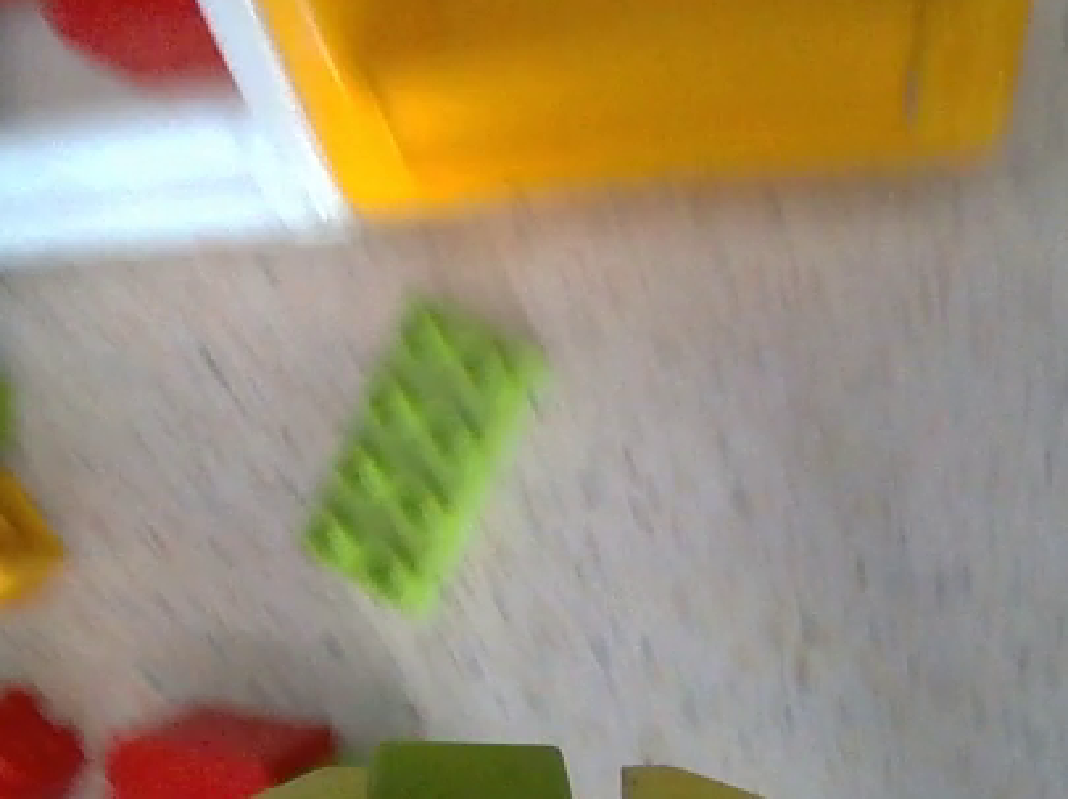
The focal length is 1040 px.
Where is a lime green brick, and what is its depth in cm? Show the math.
Pixel: (452, 388)
Edge pixels: (361, 587), (482, 326)
Apparent size = √((482 − 361)² + (587 − 326)²) = 288 px
True size ≈ 6.1 cm
Depth = focal length × true size ÷ apparent size = 1040 × 6.1 ÷ 288 = 22.0 cm
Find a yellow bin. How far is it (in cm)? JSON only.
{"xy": [504, 6], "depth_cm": 22.3}
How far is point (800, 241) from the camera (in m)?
0.208
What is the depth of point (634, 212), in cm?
21.8
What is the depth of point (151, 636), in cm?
25.4
